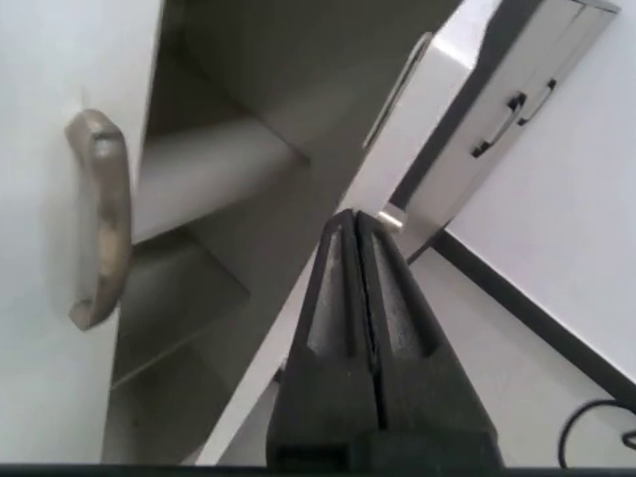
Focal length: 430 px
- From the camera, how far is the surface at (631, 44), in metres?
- I'd estimate 0.812 m.
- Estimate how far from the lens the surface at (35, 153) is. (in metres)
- Roughly 0.104 m.
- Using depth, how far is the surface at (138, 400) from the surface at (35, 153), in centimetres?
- Best guess: 65.0 cm.
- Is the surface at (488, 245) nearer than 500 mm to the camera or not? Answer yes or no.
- No
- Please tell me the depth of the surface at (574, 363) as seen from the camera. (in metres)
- Roughly 1.113 m.
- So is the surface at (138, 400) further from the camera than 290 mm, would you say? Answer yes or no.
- Yes
